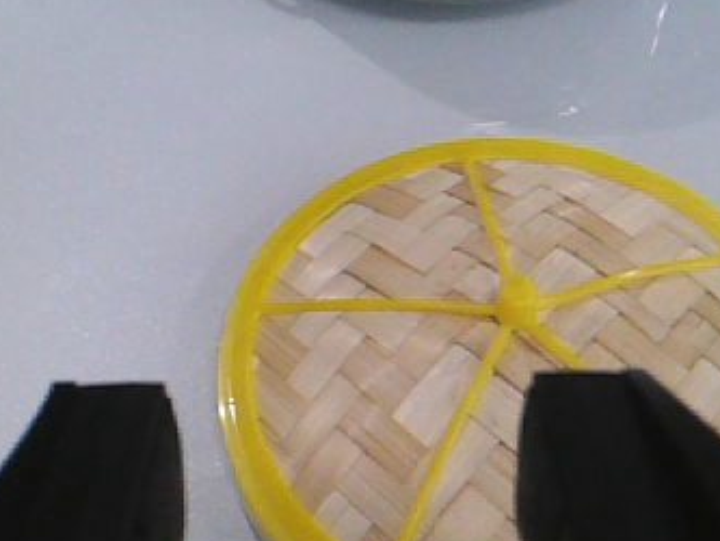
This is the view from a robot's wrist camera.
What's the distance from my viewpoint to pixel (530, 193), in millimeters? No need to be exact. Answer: 431 millimeters from the camera.
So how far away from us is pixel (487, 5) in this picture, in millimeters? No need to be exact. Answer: About 550 millimeters.
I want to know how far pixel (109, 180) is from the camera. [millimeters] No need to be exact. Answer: Depth: 483 millimeters.
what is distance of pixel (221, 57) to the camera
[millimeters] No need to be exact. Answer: 533 millimeters, roughly.
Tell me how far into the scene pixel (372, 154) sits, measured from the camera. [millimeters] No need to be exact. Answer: It's roughly 488 millimeters from the lens.
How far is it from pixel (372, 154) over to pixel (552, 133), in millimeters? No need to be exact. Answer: That's roughly 84 millimeters.
